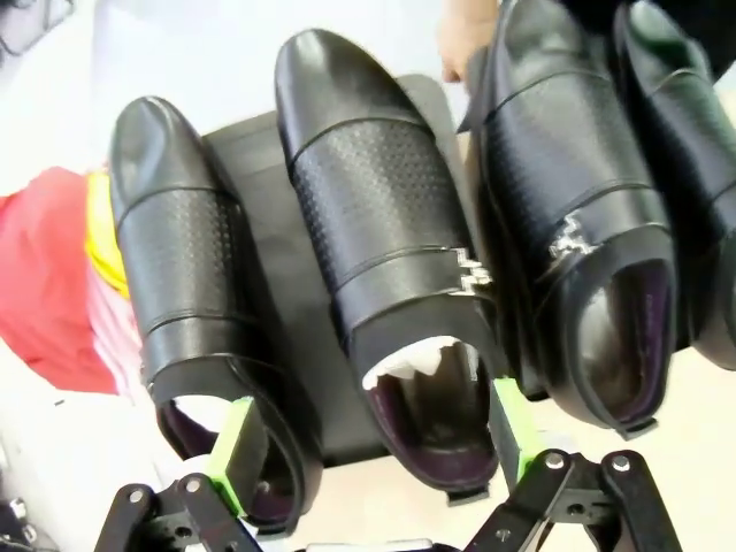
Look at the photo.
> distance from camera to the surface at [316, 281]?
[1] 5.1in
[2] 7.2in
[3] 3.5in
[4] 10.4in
4
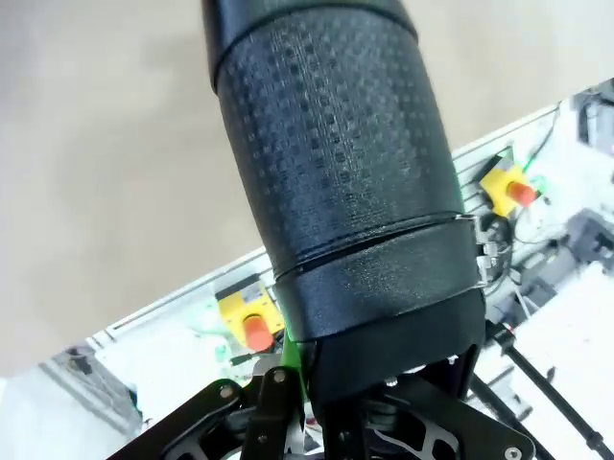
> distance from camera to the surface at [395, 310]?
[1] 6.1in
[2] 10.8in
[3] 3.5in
3
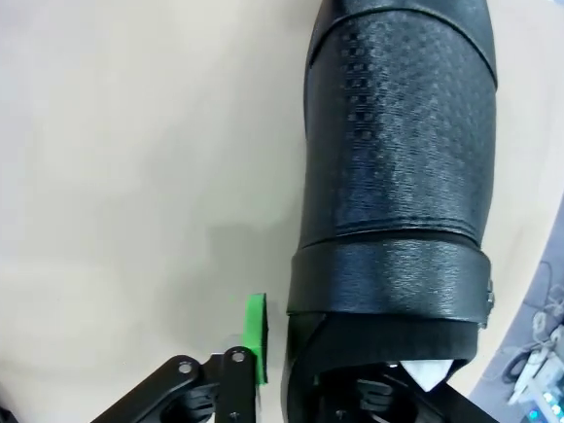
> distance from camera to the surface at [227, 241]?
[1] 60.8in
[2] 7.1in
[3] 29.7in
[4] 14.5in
2
